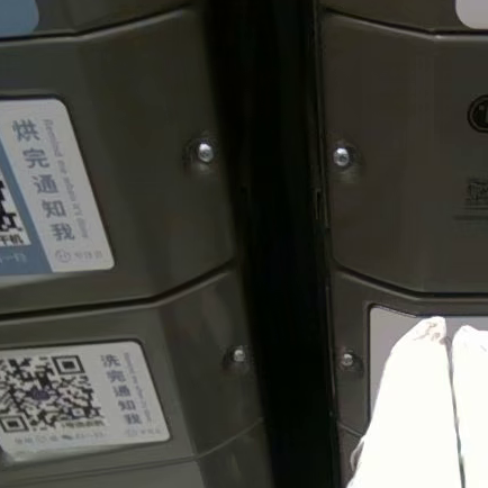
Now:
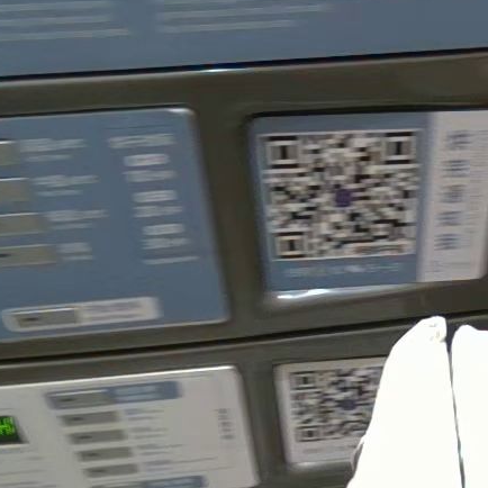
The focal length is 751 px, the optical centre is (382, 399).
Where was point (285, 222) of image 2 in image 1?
out of view
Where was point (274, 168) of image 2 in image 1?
out of view
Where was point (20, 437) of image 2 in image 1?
out of view
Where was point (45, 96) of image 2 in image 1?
out of view
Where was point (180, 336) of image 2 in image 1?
out of view
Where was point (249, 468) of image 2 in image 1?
out of view
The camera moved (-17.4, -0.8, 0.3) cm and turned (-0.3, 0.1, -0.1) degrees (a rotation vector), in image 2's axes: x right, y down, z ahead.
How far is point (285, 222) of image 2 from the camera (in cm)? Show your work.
Match in image 1: out of view, so can't triangulate
Depth ≈ 31.1 cm
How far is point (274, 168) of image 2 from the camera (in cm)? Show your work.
Match in image 1: out of view, so can't triangulate
Depth ≈ 29.1 cm
